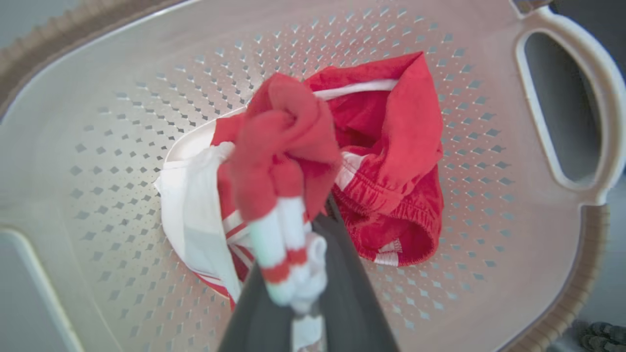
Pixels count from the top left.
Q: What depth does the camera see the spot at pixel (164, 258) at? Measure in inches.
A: The spot at pixel (164, 258) sits about 7.1 in away.
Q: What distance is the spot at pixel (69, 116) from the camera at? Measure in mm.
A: Close to 116 mm.
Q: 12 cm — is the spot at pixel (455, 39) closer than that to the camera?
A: No.
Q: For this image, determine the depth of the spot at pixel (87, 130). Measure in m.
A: 0.129 m from the camera.
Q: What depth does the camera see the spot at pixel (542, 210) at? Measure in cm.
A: The camera is 15.2 cm from the spot at pixel (542, 210).
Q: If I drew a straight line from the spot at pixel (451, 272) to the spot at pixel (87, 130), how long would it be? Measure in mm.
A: About 258 mm apart.
